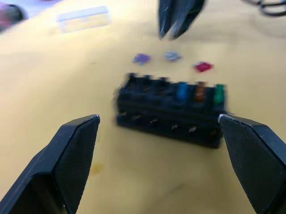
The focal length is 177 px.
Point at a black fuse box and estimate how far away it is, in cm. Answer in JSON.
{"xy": [172, 111], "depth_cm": 14.2}
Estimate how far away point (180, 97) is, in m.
0.143
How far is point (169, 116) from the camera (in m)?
0.145
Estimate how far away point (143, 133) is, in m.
0.168
